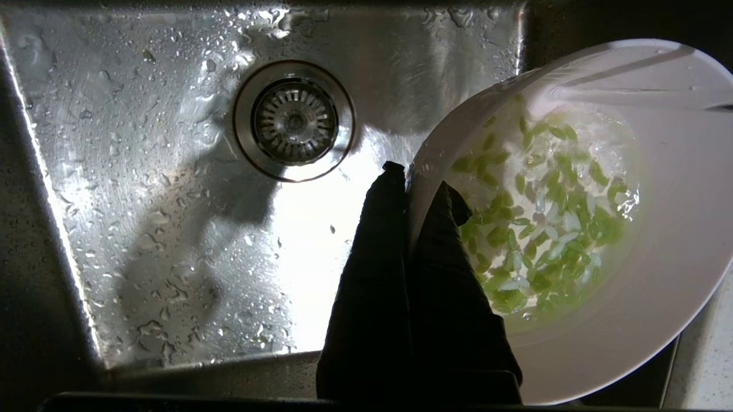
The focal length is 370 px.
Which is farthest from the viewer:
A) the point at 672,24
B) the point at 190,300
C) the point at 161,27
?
the point at 190,300

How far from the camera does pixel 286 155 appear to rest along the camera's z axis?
374mm

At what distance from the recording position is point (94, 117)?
33.4cm

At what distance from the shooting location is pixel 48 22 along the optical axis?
0.304 m

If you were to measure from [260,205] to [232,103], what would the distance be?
0.103m

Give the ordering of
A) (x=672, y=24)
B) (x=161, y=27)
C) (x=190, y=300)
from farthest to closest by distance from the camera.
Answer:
1. (x=190, y=300)
2. (x=161, y=27)
3. (x=672, y=24)

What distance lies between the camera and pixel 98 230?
1.207 feet

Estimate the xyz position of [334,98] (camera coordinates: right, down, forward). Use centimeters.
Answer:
(-3.3, -11.2, 36.3)

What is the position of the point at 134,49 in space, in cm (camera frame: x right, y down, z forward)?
(-20.4, -14.3, 32.1)

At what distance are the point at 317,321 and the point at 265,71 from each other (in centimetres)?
27.7

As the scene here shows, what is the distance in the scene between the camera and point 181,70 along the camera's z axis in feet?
1.091

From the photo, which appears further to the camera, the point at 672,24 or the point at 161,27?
the point at 161,27

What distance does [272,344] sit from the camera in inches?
17.18

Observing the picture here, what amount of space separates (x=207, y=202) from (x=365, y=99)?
0.189 m

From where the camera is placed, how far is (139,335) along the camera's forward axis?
0.411 metres

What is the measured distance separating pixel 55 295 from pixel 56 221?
7.5cm

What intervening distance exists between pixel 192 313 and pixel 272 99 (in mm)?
249

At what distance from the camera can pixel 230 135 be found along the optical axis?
0.358 m

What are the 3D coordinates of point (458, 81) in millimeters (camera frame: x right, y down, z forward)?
(91, -132, 374)

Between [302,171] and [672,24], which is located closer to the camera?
[672,24]

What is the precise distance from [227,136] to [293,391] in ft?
0.950

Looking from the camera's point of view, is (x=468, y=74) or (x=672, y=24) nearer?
(x=672, y=24)

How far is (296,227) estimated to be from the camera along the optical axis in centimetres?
39.8
